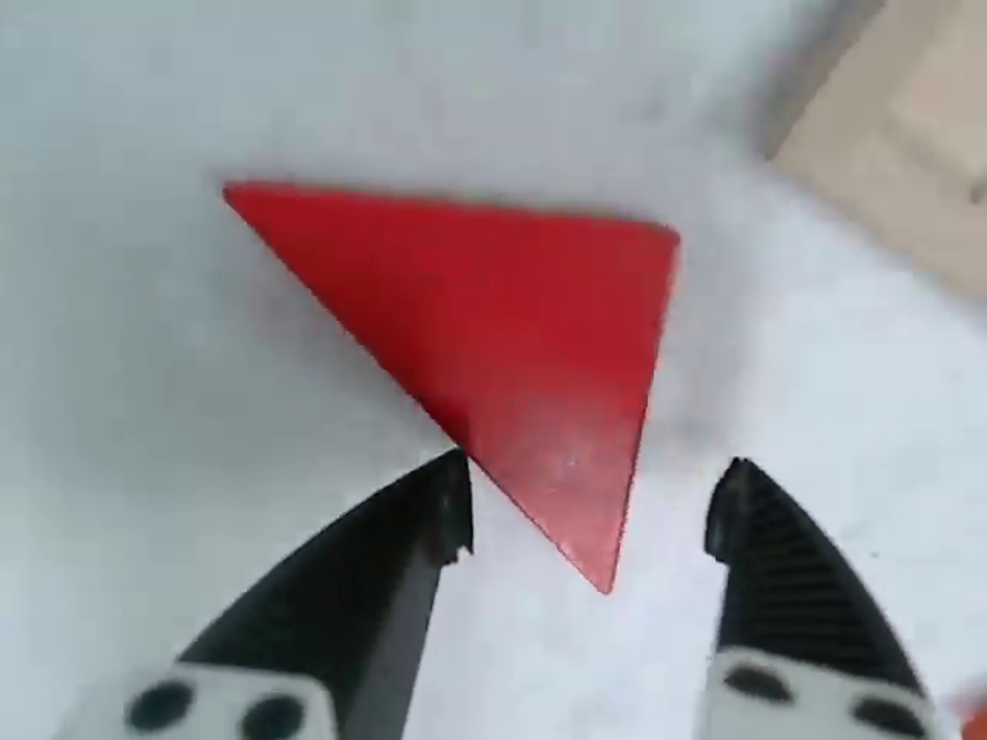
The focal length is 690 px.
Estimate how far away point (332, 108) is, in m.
0.103
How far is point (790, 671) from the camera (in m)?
0.076
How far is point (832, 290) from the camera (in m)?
0.113
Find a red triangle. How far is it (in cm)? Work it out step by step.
Position in the image: (515, 319)
Edge pixels: (412, 394), (595, 217)
Size in the image = sqrt((595 - 412)^2 + (394 - 217)^2) = 255 px
Actual size: about 4.3 cm
Distance = focal length * actual size / size in the image = 690 * 4.3 / 255 = 11.6 cm
